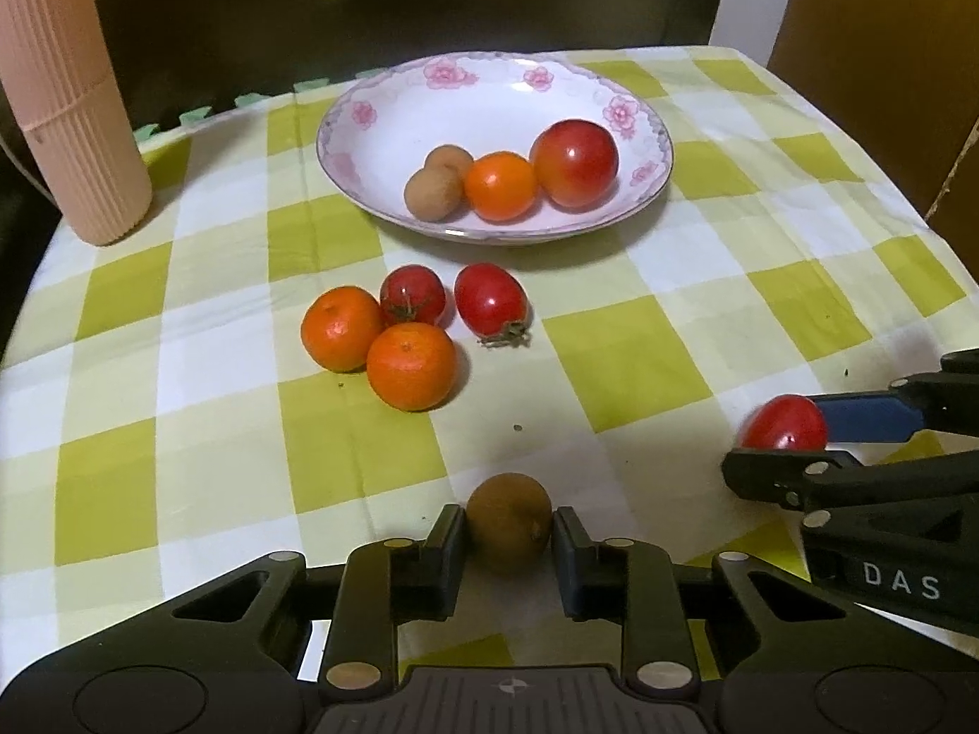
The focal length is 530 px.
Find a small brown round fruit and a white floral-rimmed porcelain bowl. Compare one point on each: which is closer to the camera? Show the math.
Small brown round fruit: pixel (507, 508), depth ≈ 14.3 cm
White floral-rimmed porcelain bowl: pixel (476, 101), depth ≈ 28.7 cm
Comparison: 14.3 < 28.7
Closer to the camera: small brown round fruit
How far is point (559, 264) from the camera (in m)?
0.236
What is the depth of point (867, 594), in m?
0.098
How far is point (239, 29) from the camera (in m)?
0.262
